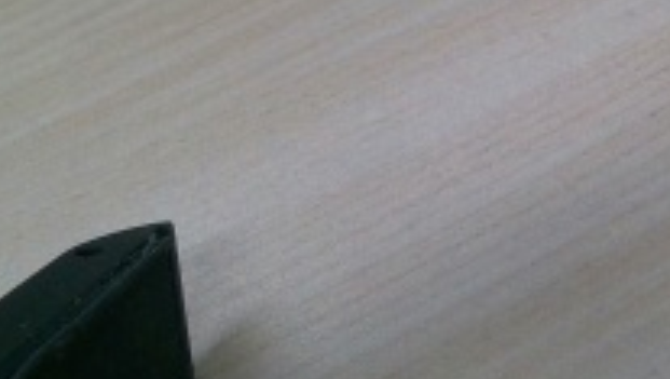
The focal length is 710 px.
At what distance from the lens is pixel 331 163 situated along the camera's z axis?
11.6 centimetres

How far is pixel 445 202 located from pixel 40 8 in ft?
0.28

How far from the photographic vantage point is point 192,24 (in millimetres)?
135

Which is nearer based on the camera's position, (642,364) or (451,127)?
(642,364)

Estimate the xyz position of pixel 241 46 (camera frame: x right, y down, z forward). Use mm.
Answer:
(-16, -25, 131)

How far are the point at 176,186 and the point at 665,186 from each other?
0.08 meters

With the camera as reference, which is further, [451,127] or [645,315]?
[451,127]

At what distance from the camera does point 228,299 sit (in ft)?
0.36

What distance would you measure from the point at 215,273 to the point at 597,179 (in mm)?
61

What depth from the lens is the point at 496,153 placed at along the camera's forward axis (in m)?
0.11

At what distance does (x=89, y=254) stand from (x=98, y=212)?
38mm

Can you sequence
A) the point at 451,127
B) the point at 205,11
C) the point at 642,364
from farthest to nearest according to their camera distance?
the point at 205,11, the point at 451,127, the point at 642,364

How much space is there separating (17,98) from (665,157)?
0.11 meters

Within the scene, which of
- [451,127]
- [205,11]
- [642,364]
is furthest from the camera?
[205,11]

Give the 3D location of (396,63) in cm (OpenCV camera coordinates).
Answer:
(1.1, -2.2, 12.3)

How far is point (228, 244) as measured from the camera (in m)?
0.11

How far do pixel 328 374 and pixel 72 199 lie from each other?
5.2 cm

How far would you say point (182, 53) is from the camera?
132mm

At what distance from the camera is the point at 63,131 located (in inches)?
5.05

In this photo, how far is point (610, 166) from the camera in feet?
0.35

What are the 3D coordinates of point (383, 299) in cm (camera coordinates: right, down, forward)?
(0.7, 1.6, 10.4)

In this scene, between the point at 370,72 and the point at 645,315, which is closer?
the point at 645,315

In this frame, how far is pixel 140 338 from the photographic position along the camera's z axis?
0.265ft
